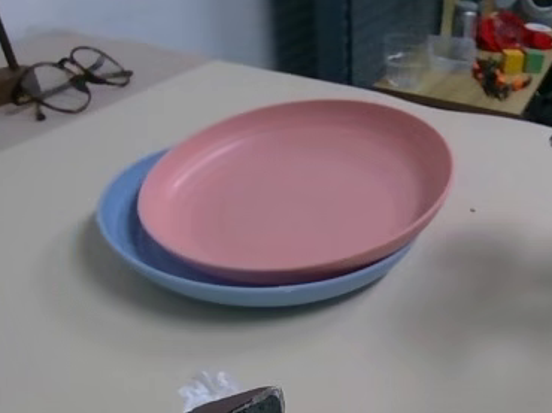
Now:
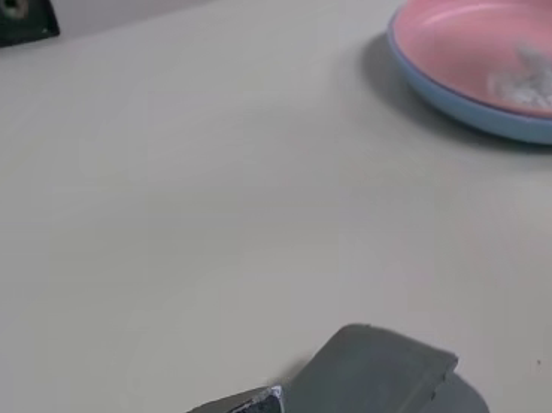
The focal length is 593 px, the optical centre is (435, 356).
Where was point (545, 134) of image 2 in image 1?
[318, 293]
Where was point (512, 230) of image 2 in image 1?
out of view
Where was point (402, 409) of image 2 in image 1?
out of view
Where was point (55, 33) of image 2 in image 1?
out of view
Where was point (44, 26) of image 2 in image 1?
out of view
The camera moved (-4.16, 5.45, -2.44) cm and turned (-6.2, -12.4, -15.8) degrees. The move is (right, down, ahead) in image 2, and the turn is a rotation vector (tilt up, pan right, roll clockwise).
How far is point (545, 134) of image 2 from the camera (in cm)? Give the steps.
Match in image 1: (318, 293)
Lens distortion: small
Without the rotation = (318, 293) rotated by (6.2, 12.4, 15.8) degrees = (476, 217)
Shift in y = 217 - 134 = 83 px
Pixels from centre = 217 - 356 = -139 px
Depth = (focal length * move down - pixels from centre * move ahead) / shift = (593 * 5.45 - (-139) * (-2.44)) / 83 = (3231.85 - 339.16) / 83 = 2892.69 / 83 = 34.9 cm
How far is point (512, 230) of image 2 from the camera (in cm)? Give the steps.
Match in image 1: out of view, so can't triangulate
Depth ~ 30.7 cm
